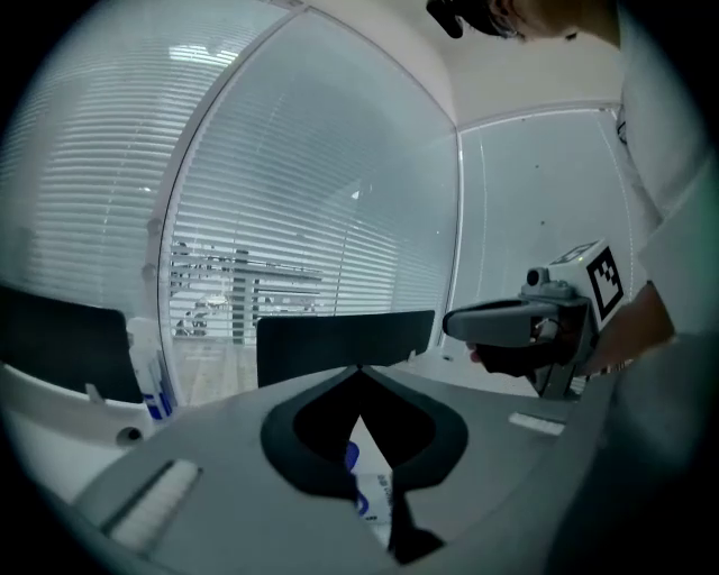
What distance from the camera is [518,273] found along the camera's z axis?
2.286ft

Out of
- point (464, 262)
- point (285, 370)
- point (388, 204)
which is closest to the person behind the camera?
point (285, 370)

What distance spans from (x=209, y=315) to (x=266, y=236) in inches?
8.88

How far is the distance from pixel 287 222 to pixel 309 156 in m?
0.201

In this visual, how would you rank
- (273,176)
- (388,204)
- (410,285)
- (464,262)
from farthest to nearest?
1. (464,262)
2. (410,285)
3. (388,204)
4. (273,176)

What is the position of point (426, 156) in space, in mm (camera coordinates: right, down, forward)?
(327, -641, 687)

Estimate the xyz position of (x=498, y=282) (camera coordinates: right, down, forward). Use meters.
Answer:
(0.758, -0.020, 0.780)

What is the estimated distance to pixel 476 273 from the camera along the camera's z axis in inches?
34.65

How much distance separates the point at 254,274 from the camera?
35.8cm

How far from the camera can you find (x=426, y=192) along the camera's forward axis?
0.713 metres

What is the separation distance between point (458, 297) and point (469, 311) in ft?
3.157

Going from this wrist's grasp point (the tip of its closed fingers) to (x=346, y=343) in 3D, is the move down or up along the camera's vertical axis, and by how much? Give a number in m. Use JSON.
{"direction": "down", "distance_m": 0.121}

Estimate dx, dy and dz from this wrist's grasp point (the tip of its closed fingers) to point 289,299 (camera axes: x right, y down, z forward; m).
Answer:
(-0.190, -0.019, 0.306)

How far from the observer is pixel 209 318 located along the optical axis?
306mm

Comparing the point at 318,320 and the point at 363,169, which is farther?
the point at 363,169

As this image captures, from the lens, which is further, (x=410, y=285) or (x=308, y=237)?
(x=410, y=285)

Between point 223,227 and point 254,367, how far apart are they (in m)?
0.346

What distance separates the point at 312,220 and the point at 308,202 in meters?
0.049

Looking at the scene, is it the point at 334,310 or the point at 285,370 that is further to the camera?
the point at 334,310

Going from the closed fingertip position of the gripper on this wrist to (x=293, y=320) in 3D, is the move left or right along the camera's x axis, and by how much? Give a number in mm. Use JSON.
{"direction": "left", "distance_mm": 167}

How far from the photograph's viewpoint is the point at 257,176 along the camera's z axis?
321 millimetres

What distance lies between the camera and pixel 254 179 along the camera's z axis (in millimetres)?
318

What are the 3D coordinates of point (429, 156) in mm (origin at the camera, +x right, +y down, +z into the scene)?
(355, -663, 707)

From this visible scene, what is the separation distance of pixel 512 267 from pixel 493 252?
13.9 cm

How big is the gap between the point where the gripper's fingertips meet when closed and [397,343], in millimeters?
596

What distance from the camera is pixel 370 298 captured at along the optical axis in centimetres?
58.6

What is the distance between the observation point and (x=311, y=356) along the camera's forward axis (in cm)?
43.2
